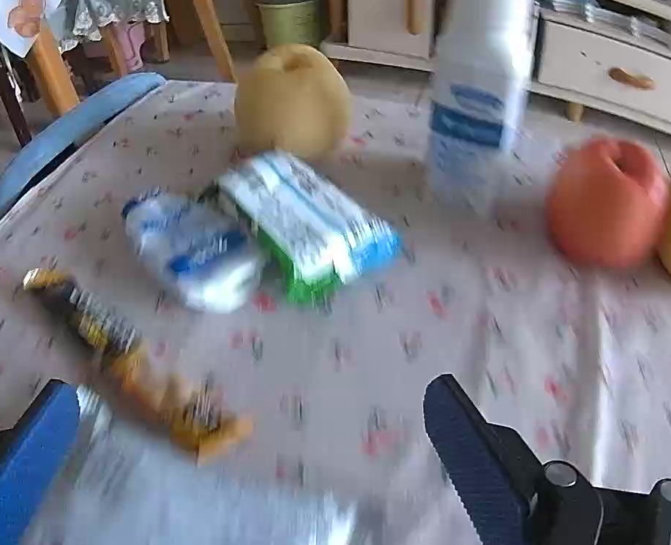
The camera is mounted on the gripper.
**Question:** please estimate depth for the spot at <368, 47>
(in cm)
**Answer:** approximately 120.9 cm

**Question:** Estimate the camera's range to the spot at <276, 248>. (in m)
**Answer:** approximately 0.219 m

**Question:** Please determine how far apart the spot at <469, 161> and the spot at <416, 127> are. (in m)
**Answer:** approximately 0.106 m

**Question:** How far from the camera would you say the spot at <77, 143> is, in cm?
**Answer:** approximately 33.9 cm

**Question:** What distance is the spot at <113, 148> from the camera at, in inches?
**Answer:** approximately 13.0 in

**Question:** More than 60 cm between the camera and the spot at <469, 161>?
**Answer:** nope

